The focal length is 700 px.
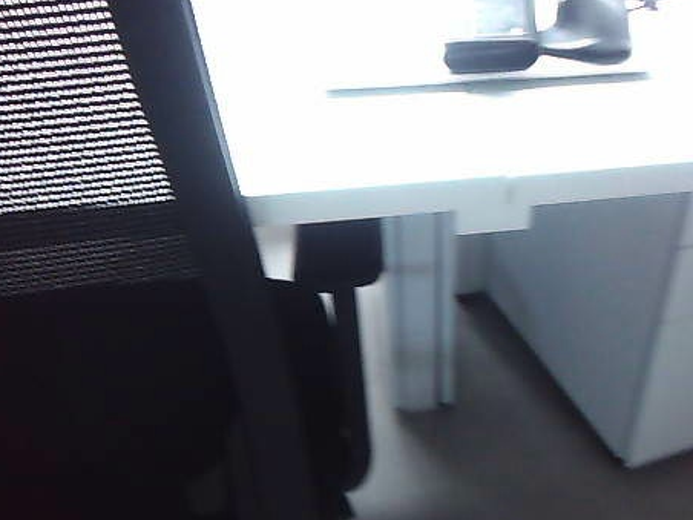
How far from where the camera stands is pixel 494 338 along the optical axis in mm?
1545

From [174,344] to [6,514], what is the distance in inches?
8.56

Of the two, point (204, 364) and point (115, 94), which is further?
point (204, 364)

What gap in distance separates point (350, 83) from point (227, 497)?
1.197 feet

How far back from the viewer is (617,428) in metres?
1.198

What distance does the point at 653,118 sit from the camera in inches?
21.77

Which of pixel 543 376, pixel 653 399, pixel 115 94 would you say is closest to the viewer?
pixel 115 94

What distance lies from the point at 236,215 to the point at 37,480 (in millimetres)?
290

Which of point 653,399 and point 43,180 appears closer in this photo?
point 43,180

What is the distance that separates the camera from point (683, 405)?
1.144 meters

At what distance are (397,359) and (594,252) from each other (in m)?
0.415

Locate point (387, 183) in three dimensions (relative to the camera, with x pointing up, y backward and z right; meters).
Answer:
(0.053, -0.486, 0.028)

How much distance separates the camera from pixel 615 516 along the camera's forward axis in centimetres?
114.8

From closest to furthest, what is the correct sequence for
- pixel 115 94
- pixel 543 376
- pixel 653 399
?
pixel 115 94 < pixel 653 399 < pixel 543 376

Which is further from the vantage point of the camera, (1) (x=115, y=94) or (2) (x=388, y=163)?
(2) (x=388, y=163)

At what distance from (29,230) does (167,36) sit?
155mm

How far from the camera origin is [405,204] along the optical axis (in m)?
0.495

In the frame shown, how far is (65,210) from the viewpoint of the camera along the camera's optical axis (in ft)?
1.366

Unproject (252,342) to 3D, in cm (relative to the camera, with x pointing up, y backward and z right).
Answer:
(-5.5, -46.6, -6.2)

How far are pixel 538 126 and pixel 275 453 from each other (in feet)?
1.068

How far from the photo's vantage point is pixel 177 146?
38.2 centimetres

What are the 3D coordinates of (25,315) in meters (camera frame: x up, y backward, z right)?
(-0.036, -0.462, -0.202)

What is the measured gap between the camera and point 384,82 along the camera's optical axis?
62.9 cm
